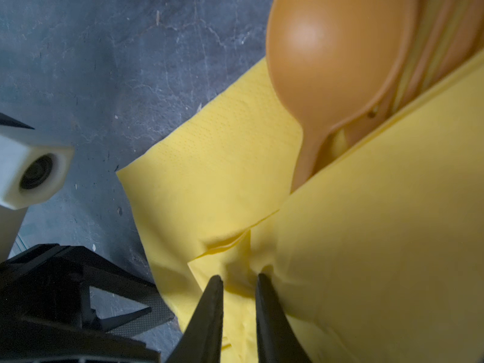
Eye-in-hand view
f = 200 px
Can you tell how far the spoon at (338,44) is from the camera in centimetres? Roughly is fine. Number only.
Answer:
6
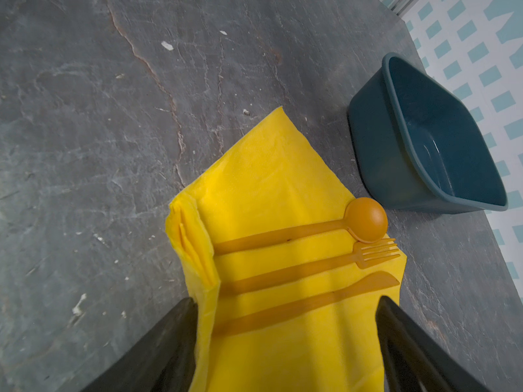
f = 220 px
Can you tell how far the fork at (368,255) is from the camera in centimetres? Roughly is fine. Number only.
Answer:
21
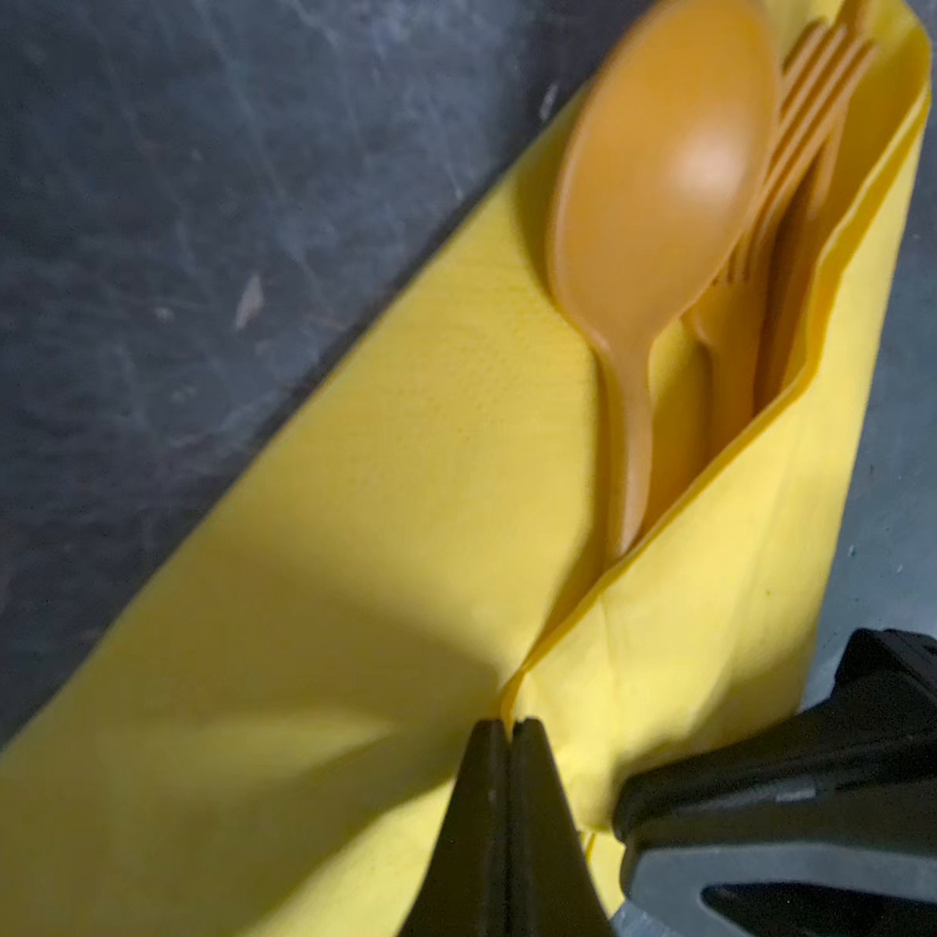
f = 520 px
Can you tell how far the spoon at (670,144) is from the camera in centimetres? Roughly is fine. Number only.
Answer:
7
